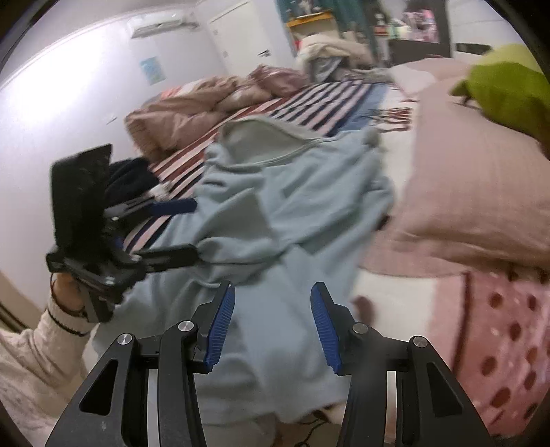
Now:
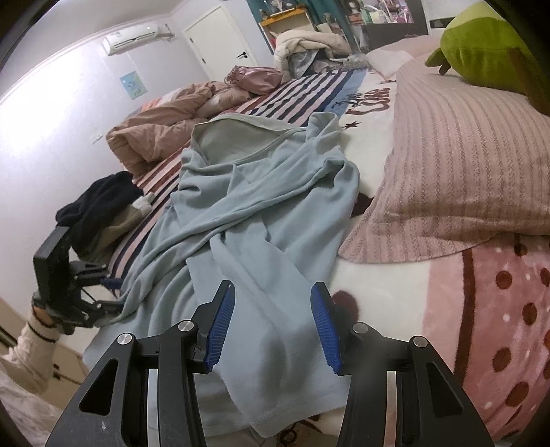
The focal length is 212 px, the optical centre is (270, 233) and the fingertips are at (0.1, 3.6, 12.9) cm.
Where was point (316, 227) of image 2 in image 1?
[343, 238]
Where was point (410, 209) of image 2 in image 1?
[424, 232]
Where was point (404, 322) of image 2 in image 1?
[412, 327]
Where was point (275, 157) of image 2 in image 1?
[301, 164]
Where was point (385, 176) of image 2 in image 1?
[405, 199]
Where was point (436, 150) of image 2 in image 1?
[452, 183]
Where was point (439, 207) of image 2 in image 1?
[449, 234]
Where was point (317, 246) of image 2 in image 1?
[341, 255]
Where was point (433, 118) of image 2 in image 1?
[453, 151]
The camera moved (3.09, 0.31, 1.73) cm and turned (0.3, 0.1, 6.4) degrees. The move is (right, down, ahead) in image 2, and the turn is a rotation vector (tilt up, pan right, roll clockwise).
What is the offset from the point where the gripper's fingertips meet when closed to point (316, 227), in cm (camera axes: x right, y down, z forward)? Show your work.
Match in image 1: (343, 238)
Lens distortion: too large to triangulate
Depth by eye ≈ 19.7 cm
Right of the camera = (x - centre x) × depth / focal length = (316 - 270) × 19.7 / 212 = 4.3 cm
Down from the camera = (y - centre y) × depth / focal length = (227 - 233) × 19.7 / 212 = -0.6 cm
Offset = (right, down, depth) - fingertips = (4.3, -0.6, 19.7) - (0.1, 3.6, 12.9) = (4.2, -4.2, 6.8) cm
Between the fingers? no
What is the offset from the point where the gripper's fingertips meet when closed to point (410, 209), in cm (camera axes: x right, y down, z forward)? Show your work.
Match in image 1: (424, 232)
Lens distortion: too large to triangulate
Depth by eye ≈ 14.2 cm
Right of the camera ≈ 11.2 cm
Down from the camera ≈ -1.9 cm
Offset = (right, down, depth) - fingertips = (11.2, -1.9, 14.2) - (0.1, 3.6, 12.9) = (11.1, -5.5, 1.3) cm
Between the fingers? no
